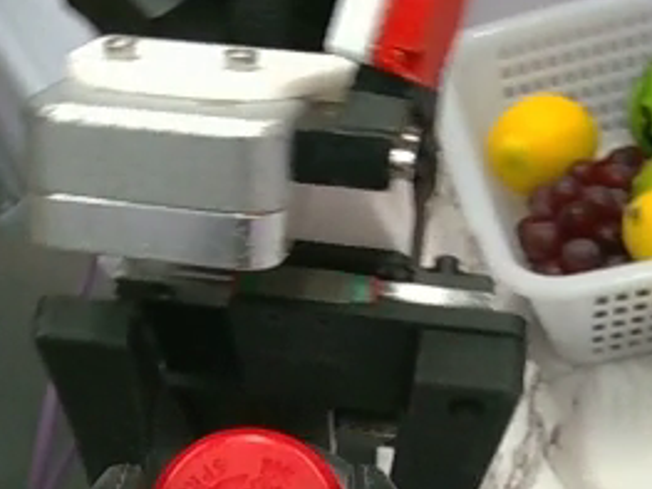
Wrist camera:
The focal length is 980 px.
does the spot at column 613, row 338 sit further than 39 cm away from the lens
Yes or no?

yes

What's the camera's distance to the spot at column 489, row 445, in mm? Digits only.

199

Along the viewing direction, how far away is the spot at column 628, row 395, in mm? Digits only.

555

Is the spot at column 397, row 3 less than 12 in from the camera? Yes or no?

yes

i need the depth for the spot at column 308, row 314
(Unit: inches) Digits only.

7.8

